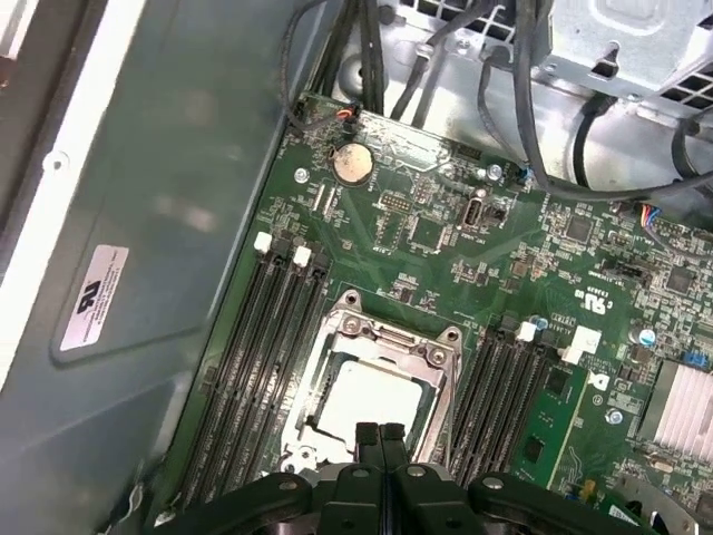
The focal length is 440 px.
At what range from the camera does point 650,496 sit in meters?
0.18

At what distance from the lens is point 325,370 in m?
0.23

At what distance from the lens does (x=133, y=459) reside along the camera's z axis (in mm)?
200

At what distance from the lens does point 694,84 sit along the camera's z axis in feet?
0.72

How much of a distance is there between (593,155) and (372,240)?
0.13 metres

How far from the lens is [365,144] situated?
0.23 metres

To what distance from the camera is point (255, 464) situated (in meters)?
0.23

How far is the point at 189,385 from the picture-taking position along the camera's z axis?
9.10 inches

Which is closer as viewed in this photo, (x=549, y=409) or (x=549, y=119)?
(x=549, y=409)

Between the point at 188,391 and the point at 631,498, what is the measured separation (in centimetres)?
21.6

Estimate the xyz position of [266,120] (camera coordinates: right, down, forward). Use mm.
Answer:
(-41, -72, 209)

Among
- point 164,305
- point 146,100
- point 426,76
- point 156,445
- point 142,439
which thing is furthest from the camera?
point 426,76

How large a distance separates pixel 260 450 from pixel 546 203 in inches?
7.74

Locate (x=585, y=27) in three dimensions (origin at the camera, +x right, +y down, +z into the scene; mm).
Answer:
(79, -84, 149)

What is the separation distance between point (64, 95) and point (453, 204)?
18.2cm

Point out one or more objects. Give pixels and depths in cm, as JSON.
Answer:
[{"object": "motherboard", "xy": [446, 256], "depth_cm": 23.0}, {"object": "cpu cover", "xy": [386, 340], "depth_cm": 22.4}]

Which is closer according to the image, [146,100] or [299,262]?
[146,100]

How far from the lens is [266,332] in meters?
0.23
